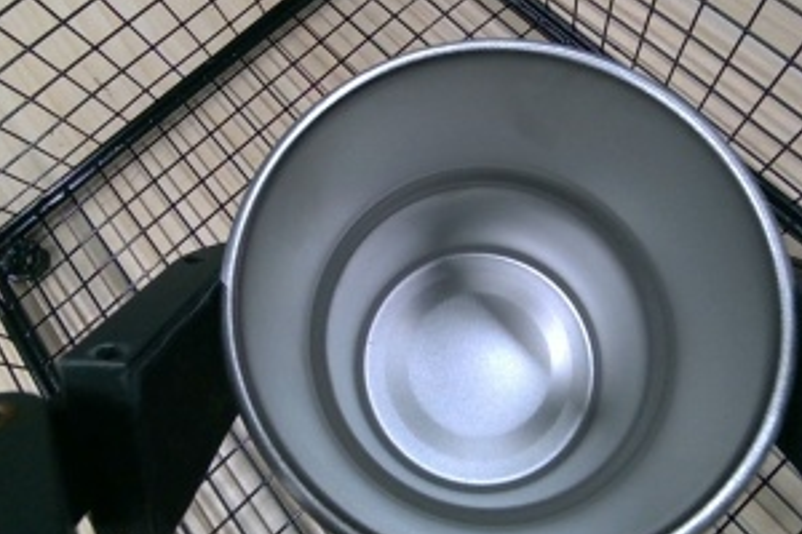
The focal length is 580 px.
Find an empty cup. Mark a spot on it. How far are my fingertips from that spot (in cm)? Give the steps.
Where the fingertips would meet: pixel (475, 271), depth ~ 11.2 cm
Empty cup: pixel (493, 308), depth ~ 11.5 cm
Ahead = object depth - fingertip depth = 11.5 - 11.2 = 0.3 cm
Right of the fingertips ~ 0.4 cm
Down from the fingertips ~ 0.8 cm
Total distance = sqrt(ahead**2 + right**2 + down**2) = sqrt(0.3**2 + 0.4**2 + 0.8**2) = 0.9 cm
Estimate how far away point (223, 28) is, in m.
0.216
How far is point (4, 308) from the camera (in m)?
0.197
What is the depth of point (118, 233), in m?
0.202
